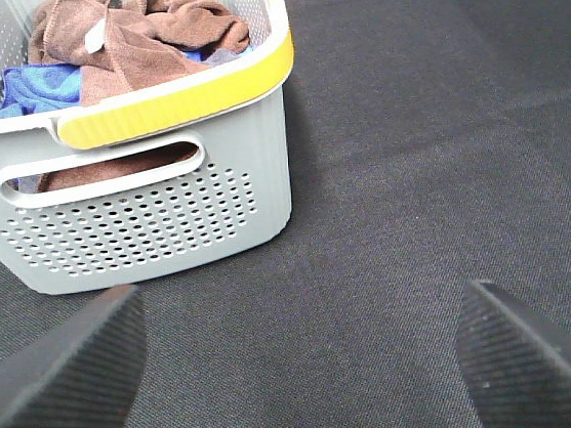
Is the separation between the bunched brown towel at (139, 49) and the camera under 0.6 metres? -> yep
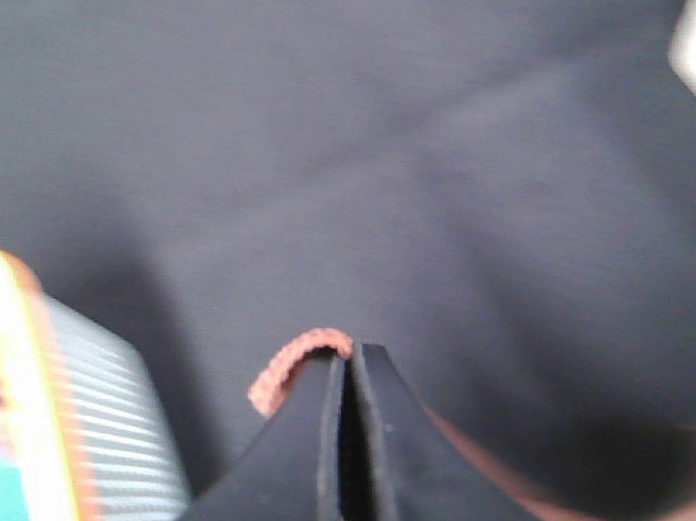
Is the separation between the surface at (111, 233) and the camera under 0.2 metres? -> nope
